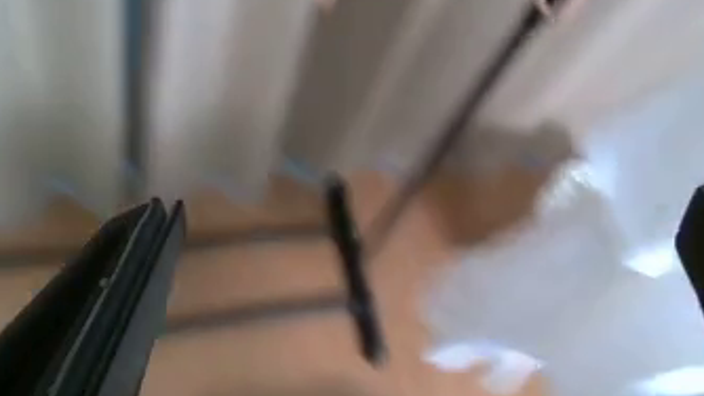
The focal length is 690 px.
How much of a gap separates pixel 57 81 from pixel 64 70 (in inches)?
1.63

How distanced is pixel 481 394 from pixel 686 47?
2.659ft

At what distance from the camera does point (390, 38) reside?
3.620ft

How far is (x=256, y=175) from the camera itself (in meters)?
1.361

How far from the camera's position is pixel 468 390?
1368 millimetres

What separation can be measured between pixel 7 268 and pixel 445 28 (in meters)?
0.882

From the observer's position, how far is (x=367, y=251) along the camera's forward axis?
1.452m

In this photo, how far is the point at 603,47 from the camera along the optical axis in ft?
4.209

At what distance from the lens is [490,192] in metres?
1.618

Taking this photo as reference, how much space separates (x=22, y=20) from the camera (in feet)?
3.157

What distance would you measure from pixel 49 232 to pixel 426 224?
76.2cm

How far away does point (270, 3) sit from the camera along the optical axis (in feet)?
3.224

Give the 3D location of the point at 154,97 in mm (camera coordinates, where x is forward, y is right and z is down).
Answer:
(1064, -297, -150)

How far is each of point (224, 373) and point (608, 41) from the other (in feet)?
3.028

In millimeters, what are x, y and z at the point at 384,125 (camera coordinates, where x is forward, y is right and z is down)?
(1472, 69, -153)

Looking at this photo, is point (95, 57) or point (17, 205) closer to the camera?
point (95, 57)

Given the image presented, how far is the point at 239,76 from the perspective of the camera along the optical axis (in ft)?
3.749

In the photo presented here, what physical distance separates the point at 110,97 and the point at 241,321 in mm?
483

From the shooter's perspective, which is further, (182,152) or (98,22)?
(182,152)

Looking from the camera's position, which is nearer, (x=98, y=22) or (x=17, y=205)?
(x=98, y=22)

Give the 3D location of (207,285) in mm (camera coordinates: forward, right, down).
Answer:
(1323, -276, 168)
